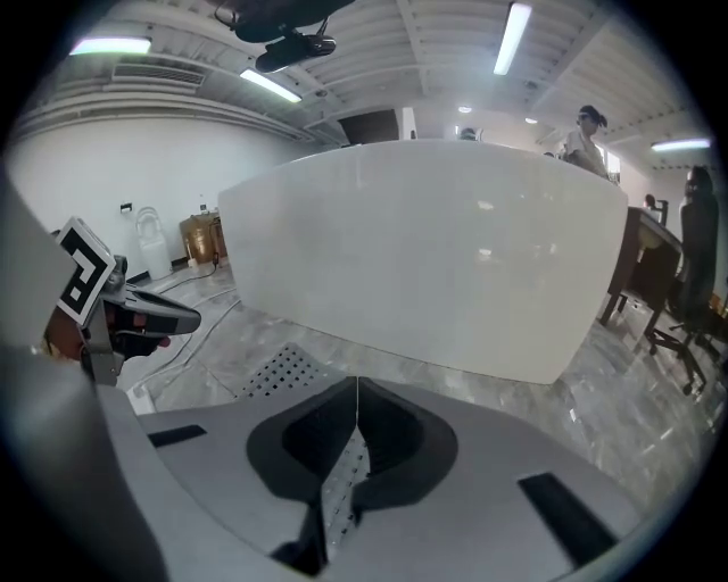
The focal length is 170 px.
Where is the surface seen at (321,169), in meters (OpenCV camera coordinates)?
(-0.099, -0.309, 0.369)

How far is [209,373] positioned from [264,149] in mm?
4395

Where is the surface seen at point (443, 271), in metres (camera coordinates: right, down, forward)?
(0.183, -0.050, 0.359)

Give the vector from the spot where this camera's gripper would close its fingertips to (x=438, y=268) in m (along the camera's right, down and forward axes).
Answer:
(0.180, -0.108, 0.255)

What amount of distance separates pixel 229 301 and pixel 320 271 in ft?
2.343

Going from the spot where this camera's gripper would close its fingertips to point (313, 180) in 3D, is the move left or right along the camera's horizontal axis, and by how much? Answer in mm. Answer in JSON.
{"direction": "left", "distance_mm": 116}

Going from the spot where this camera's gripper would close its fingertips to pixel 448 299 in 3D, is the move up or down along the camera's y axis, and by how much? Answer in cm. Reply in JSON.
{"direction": "up", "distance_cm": 3.9}

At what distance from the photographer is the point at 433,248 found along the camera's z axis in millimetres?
348

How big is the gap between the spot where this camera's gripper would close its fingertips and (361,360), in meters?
0.412

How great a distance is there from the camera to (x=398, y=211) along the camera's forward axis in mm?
347

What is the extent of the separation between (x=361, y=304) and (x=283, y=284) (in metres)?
0.310

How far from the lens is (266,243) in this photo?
0.551m

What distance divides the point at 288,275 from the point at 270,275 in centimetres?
10.5

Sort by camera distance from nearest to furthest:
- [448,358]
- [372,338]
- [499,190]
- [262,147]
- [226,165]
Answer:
[499,190]
[448,358]
[372,338]
[226,165]
[262,147]

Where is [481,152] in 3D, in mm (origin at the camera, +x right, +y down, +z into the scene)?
(229, -267, 231)

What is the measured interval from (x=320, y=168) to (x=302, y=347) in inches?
20.93

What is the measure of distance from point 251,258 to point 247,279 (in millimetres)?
127

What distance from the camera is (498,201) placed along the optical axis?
256 millimetres

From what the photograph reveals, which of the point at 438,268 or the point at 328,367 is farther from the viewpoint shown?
the point at 328,367

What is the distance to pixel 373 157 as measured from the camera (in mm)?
314

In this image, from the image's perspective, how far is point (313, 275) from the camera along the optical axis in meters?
0.519

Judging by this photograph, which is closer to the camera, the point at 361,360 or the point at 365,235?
the point at 365,235

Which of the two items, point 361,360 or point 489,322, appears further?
point 361,360

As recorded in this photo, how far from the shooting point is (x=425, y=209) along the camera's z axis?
322 mm

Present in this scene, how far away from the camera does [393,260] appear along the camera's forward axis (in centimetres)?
39.8

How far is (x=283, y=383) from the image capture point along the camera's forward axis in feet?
1.258

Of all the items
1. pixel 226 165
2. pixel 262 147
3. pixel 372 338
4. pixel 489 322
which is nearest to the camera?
pixel 489 322
